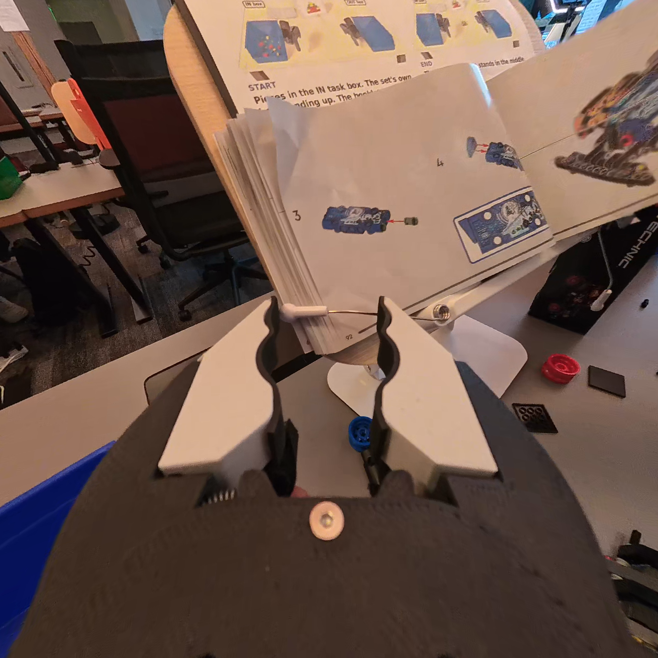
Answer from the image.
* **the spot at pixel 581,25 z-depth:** 357.2cm
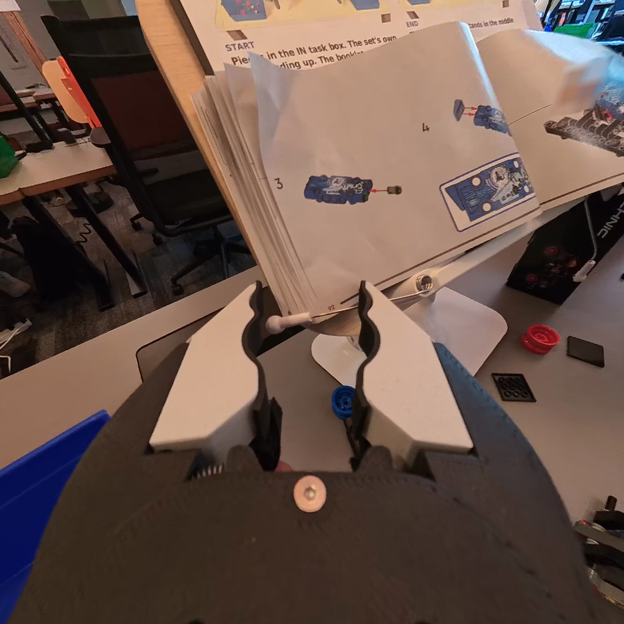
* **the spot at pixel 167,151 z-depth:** 99.6cm
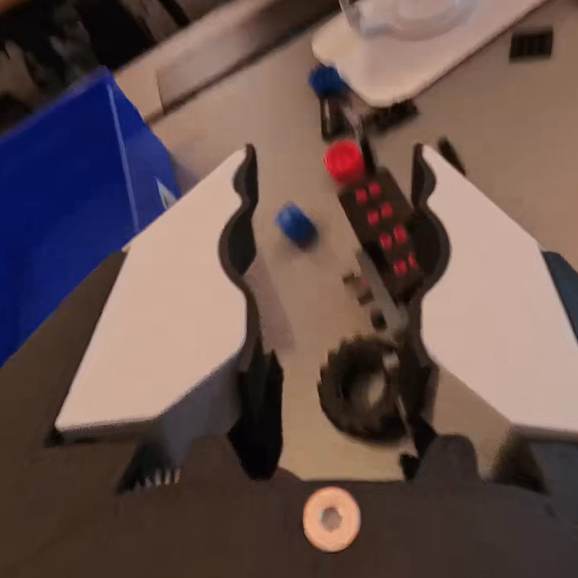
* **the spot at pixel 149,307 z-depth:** 8.4cm
